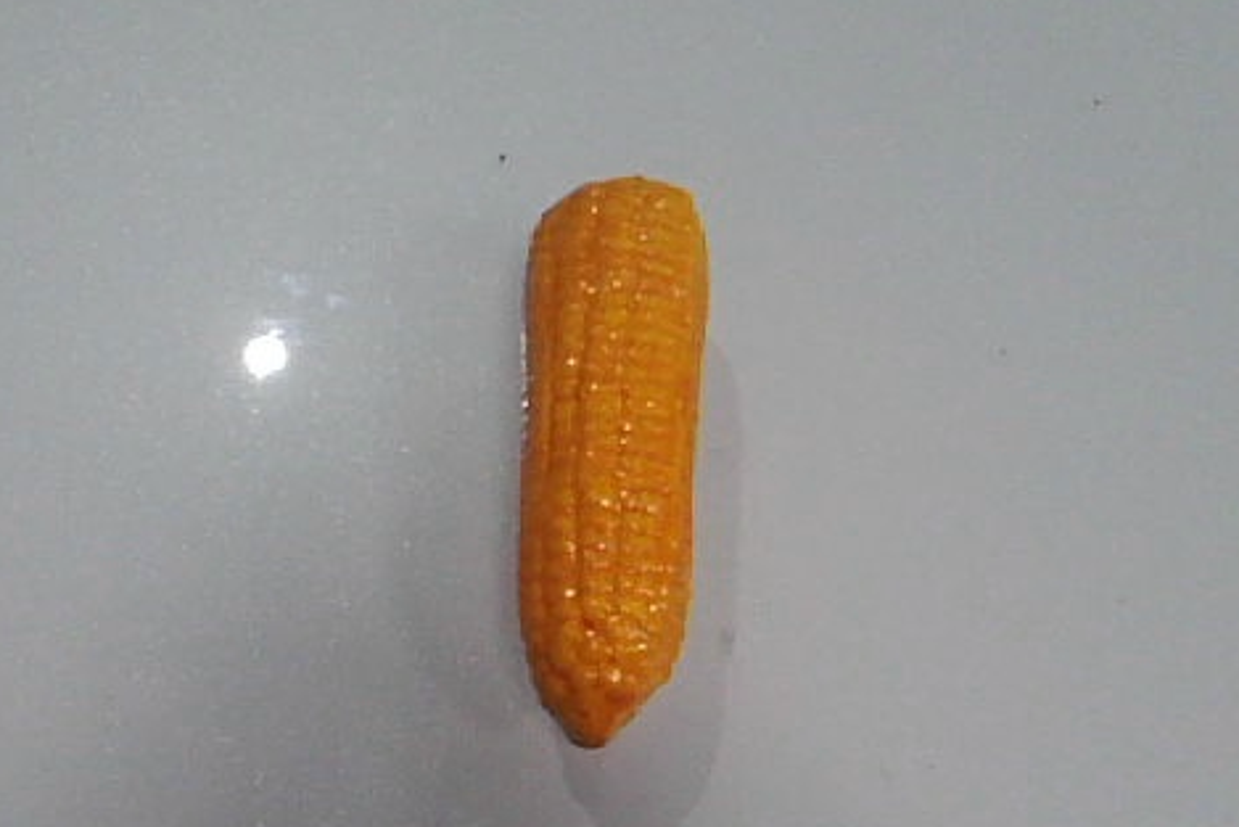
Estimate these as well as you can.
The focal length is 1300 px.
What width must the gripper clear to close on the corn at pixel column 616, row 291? 1.5 inches
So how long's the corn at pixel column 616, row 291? 5.2 inches
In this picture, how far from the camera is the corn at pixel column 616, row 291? 11.5 inches
